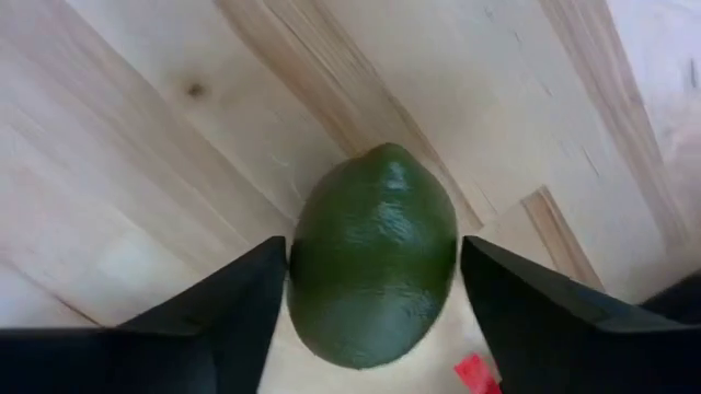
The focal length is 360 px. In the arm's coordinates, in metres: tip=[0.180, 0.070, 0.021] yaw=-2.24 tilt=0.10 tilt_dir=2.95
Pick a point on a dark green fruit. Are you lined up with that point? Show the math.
Dark green fruit: at (376, 235)
Where the gripper would land: (384, 255)
Error right in the picture ~ -0.004 m
Error up in the picture ~ 0.013 m
Picture right, in the arm's axes = (cos(yaw), sin(yaw)) = (cos(-2.24), sin(-2.24)) = (-0.620, -0.784)
Picture up, in the arm's axes = (-sin(yaw), cos(yaw)) = (0.784, -0.620)
Move = error right * picture right + error up * picture up = -0.004 * (-0.620, -0.784) + 0.013 * (0.784, -0.620) = (0.013, -0.005) m
Goal = tip + move = (0.180, 0.070) + (0.013, -0.005) = (0.193, 0.065) m
Distance to move = sqrt(0.013**2 + (-0.005)**2) = 0.014 m
Lined up (within 0.02 m)? 0.014 < 0.02, so yes
